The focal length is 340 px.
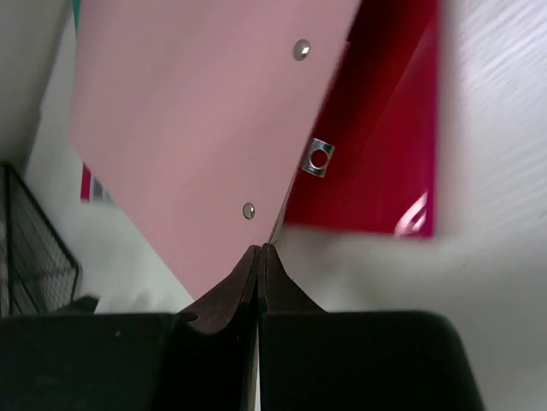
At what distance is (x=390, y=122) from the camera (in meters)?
0.159

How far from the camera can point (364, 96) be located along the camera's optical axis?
0.166m

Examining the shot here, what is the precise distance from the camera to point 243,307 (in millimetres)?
80

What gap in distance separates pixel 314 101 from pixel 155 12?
0.481ft

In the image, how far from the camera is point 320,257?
0.679 ft

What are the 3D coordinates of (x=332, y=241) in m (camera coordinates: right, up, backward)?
(0.034, -0.019, -0.200)

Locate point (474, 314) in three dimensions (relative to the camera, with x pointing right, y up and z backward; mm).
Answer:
(94, -50, -158)

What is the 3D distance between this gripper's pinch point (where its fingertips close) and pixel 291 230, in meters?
0.070

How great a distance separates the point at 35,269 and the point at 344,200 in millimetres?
621

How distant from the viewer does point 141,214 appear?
23.8 centimetres

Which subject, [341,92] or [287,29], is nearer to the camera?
[287,29]

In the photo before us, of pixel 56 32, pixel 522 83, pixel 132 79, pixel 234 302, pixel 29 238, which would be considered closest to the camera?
pixel 234 302

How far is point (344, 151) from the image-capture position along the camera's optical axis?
0.577 feet

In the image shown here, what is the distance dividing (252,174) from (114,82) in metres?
0.172

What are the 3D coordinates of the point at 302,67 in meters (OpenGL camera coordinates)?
(0.011, 0.056, -0.134)

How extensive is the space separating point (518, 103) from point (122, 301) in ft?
1.327

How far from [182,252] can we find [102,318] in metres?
0.174

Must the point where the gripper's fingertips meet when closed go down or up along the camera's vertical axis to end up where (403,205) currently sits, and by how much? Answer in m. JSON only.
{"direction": "up", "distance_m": 0.021}

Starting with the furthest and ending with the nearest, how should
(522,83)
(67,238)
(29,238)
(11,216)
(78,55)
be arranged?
(11,216) → (29,238) → (67,238) → (78,55) → (522,83)

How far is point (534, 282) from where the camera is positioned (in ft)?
0.463

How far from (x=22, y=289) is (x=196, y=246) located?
0.666m

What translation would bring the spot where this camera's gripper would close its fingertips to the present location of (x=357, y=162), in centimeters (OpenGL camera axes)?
(4.7, 4.2, -2.3)

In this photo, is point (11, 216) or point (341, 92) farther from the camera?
point (11, 216)

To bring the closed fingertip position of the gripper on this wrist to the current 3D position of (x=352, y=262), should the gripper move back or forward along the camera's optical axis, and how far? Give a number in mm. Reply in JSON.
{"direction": "forward", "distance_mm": 45}

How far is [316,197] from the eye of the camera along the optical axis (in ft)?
0.621

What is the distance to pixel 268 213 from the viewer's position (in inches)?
5.97

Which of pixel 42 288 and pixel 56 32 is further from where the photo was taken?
pixel 42 288
